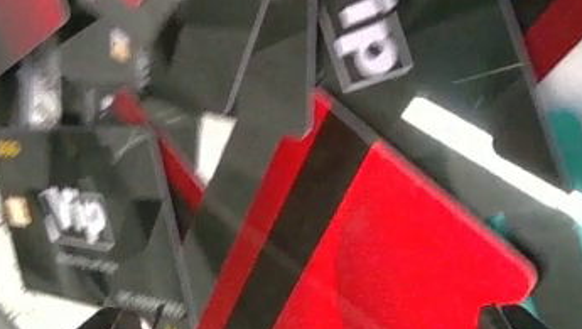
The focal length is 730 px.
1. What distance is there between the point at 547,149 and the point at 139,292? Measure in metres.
The distance is about 0.12 metres.
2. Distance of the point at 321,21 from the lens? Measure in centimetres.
It's 13 centimetres away.
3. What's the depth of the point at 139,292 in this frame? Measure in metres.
0.20 metres or so.
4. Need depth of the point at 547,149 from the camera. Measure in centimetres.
I'd estimate 11 centimetres.
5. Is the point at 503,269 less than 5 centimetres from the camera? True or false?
false
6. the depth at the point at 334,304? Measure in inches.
Somewhere near 6 inches.
